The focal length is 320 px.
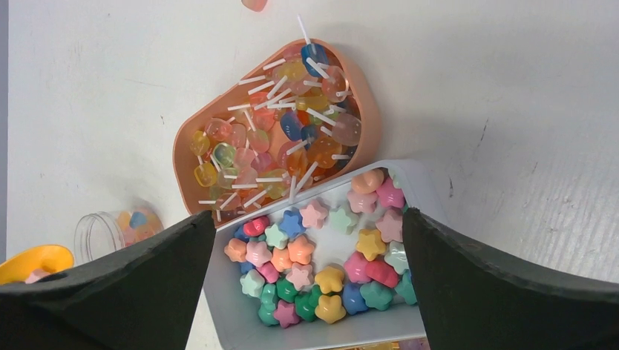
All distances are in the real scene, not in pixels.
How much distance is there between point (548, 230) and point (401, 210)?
0.087m

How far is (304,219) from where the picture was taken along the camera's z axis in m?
0.260

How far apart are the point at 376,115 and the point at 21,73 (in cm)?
69.1

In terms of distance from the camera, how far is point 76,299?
61mm

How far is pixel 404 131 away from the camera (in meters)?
0.231

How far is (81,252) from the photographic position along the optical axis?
376mm

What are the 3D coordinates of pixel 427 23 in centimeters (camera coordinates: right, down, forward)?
(8.1, -10.4, 21.9)

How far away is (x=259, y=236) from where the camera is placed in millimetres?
288

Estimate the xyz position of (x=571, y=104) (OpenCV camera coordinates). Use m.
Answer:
(0.149, -0.040, 0.181)

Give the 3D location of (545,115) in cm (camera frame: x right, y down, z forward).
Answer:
(13.9, -3.5, 18.8)

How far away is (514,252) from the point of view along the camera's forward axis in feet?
0.652

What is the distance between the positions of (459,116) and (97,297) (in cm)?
21.5

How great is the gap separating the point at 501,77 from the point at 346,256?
0.544 ft

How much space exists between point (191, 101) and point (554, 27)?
0.314 metres

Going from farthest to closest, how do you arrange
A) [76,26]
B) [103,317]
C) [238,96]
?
[76,26]
[238,96]
[103,317]

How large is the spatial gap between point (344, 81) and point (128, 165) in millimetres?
336

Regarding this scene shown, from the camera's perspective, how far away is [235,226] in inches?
11.57

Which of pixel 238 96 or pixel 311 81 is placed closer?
pixel 311 81

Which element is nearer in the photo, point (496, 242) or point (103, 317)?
point (103, 317)

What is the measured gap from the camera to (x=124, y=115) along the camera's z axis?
1.363ft

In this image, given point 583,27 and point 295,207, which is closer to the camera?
point 583,27

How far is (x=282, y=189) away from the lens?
9.29 inches

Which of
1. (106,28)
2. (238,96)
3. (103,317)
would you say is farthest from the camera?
(106,28)
